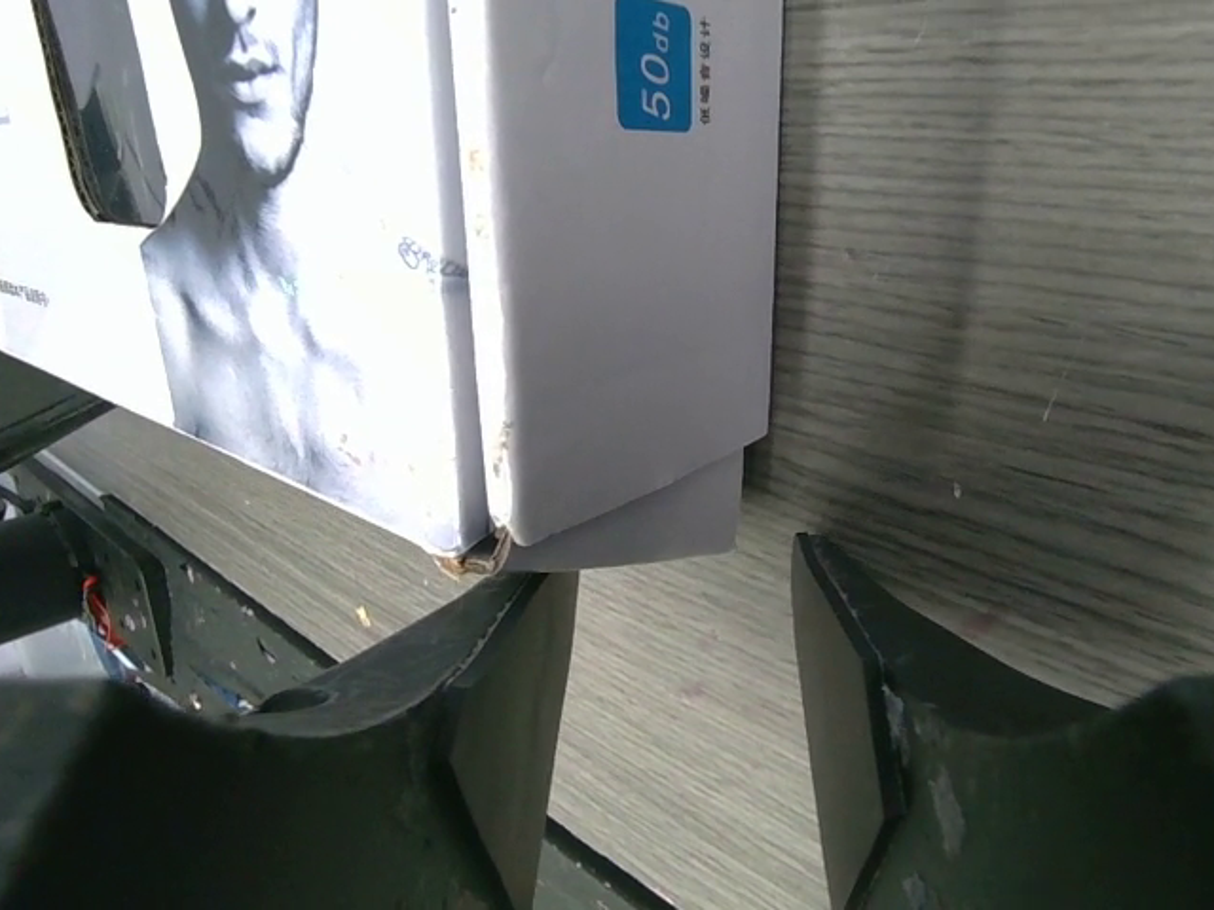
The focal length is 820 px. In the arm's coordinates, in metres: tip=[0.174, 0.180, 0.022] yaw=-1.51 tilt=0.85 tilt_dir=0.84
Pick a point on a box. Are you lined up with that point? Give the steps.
Box: pixel (367, 228)
Going straight down, the gripper lands at: (742, 523)
Error right in the picture ≈ -0.010 m
Error up in the picture ≈ 0.058 m
Picture right, in the arm's axes = (cos(yaw), sin(yaw)) = (cos(-1.51), sin(-1.51)) = (0.061, -0.998)
Picture up, in the arm's axes = (-sin(yaw), cos(yaw)) = (0.998, 0.061)
Move = error right × picture right + error up × picture up = -0.010 × (0.061, -0.998) + 0.058 × (0.998, 0.061) = (0.057, 0.014) m
Goal = tip + move = (0.174, 0.180) + (0.057, 0.014) = (0.231, 0.194) m
Length of the move = √(0.057² + 0.014²) = 0.059 m
Lined up (within 0.02 m)? 0.059 ≥ 0.02, so no
